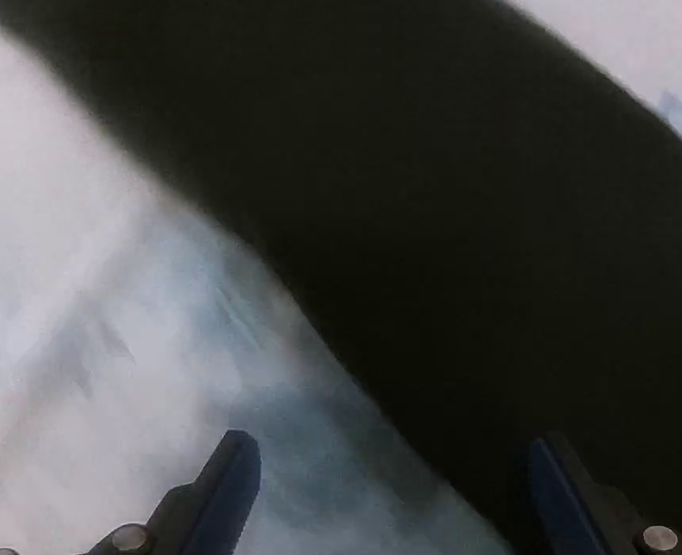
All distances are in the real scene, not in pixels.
Any idea how far point column 255, row 181 is from point column 361, row 307? Answer in a sentence.

The straight-line distance between point column 255, row 181 and point column 361, row 307 is 6.2 cm.

i need the depth for point column 361, row 307
Answer in a sentence.

Seen from the camera, point column 361, row 307 lies at a depth of 16.3 cm.

What's the depth to point column 361, row 460? Answer in a sentence.

The camera sees point column 361, row 460 at a depth of 14.6 cm.

